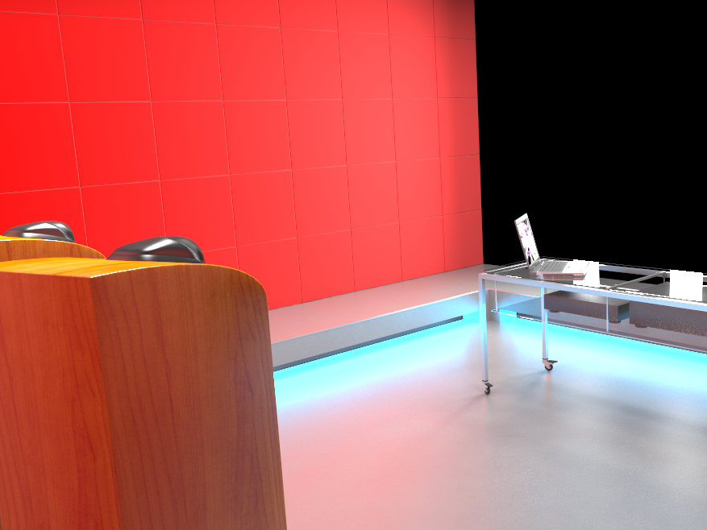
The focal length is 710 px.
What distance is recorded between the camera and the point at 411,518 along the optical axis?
106 inches

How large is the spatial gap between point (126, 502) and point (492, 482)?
2478 mm

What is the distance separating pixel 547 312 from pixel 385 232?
2312 millimetres

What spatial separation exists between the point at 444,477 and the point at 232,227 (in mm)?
2613

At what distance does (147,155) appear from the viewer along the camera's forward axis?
4590 mm

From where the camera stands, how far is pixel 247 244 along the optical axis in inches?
200

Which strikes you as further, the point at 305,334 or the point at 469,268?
the point at 469,268

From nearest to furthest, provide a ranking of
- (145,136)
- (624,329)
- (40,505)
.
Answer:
(40,505) → (624,329) → (145,136)

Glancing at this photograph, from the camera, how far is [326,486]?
3.00m

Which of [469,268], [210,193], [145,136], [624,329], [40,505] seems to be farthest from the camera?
[469,268]

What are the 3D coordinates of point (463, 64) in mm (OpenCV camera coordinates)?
(952, -1746, 6180)

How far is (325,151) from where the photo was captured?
540cm

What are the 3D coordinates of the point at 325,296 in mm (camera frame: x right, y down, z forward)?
(-217, 239, 5526)

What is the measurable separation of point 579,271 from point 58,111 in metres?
3.09

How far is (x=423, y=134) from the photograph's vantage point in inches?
235

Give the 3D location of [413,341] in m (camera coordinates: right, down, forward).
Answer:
(0.43, 0.54, 5.08)

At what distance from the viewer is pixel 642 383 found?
3920mm

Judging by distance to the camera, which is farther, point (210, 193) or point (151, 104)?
point (210, 193)

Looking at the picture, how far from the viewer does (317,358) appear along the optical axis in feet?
15.7

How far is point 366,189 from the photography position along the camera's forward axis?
18.6 ft

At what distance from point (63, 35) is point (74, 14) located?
0.48 feet

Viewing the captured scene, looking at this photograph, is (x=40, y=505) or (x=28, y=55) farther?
(x=28, y=55)

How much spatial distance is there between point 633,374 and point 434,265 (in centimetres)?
239
